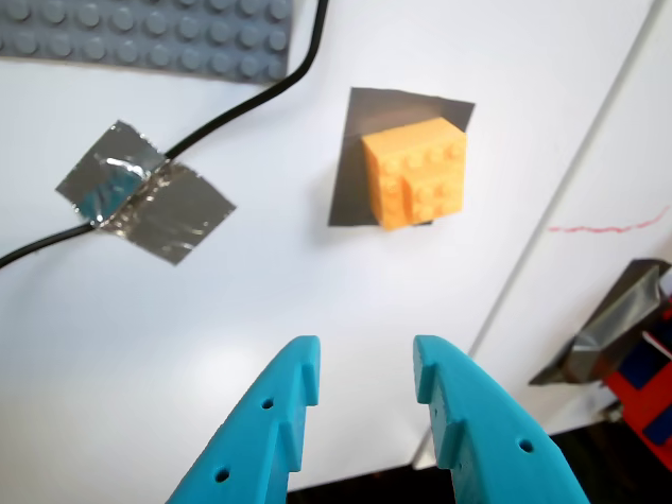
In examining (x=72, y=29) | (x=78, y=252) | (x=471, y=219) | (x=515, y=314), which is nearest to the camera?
(x=72, y=29)

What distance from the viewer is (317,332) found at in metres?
0.197

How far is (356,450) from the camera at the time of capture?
0.298 m

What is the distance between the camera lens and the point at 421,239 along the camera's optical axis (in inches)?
7.12

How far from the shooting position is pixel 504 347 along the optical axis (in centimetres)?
26.4

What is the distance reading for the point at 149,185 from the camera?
131 millimetres

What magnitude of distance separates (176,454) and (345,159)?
0.640 feet

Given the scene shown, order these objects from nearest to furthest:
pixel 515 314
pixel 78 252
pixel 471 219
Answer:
1. pixel 78 252
2. pixel 471 219
3. pixel 515 314

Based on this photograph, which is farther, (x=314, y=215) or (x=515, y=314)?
(x=515, y=314)

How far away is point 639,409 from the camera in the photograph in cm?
28.2

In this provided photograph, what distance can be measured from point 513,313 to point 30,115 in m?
0.242

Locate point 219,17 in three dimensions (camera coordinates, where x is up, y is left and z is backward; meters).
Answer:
(0.063, 0.031, -0.111)

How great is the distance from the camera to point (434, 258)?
191mm

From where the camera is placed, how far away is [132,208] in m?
0.134

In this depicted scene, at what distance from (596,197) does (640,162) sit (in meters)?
0.023

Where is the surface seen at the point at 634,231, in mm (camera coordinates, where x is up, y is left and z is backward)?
(10, -161, -225)

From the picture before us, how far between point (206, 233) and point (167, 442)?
0.457 ft

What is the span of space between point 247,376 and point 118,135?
12.9cm

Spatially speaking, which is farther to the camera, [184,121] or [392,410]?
[392,410]

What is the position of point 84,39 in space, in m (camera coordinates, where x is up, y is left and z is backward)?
(0.055, 0.066, -0.107)

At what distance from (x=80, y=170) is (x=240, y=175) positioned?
4.8cm

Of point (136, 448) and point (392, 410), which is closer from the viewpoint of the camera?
point (136, 448)

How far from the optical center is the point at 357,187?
0.501 ft
